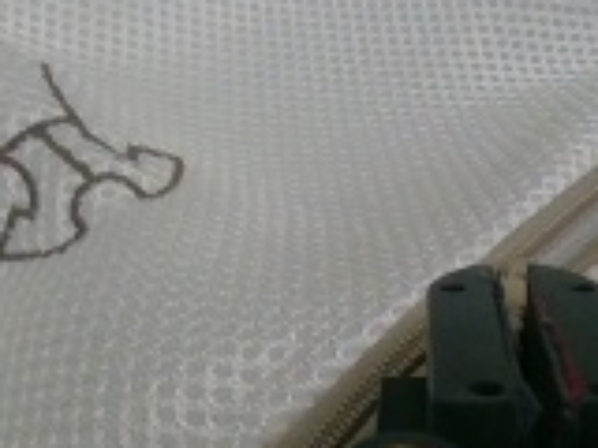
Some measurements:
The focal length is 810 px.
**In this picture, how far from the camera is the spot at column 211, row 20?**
9.7in

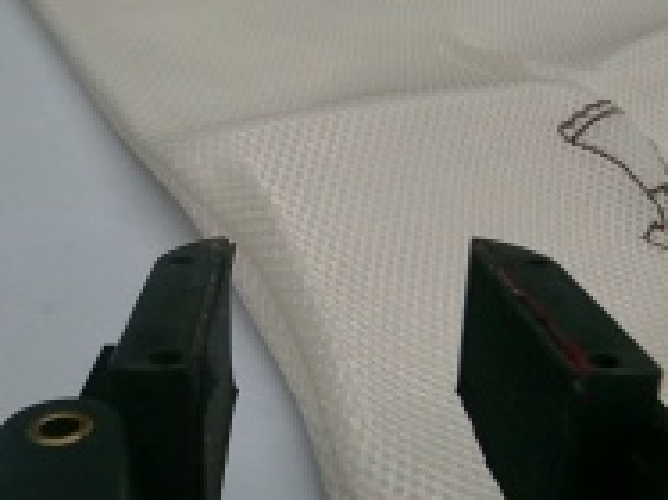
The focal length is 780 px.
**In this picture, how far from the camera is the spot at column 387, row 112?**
11.7in

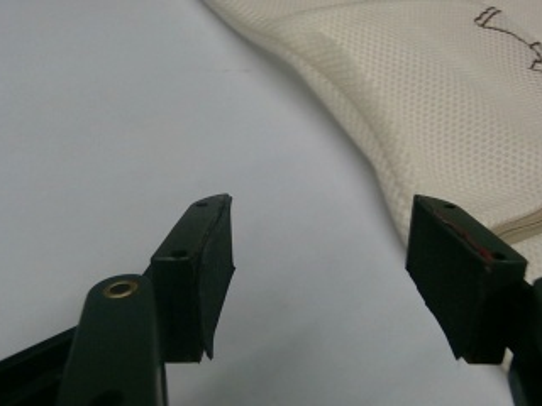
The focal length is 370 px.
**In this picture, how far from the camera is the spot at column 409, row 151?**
7.9in

